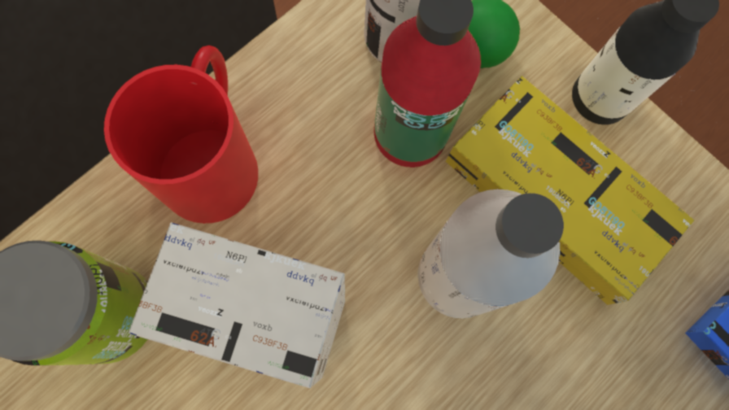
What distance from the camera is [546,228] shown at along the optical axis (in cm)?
28.7

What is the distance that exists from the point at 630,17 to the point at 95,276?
1.293 ft

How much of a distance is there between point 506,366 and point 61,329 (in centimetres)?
30.9

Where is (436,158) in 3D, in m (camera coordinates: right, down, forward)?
(0.060, -0.039, 0.496)

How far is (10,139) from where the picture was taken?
0.892 metres

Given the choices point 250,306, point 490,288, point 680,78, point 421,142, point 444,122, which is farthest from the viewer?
point 680,78

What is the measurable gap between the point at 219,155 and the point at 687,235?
37.6 centimetres

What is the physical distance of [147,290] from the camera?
303mm

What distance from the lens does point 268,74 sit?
0.511 m

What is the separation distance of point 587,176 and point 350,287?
0.201 m

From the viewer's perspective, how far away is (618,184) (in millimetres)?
455

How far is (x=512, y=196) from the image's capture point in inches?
13.17

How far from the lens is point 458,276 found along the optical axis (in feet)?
1.104

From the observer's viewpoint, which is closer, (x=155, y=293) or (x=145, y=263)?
(x=155, y=293)

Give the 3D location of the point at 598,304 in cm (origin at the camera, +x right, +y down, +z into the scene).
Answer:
(18.4, 7.9, 47.0)

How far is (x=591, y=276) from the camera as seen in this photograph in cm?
44.9

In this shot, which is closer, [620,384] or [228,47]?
[620,384]

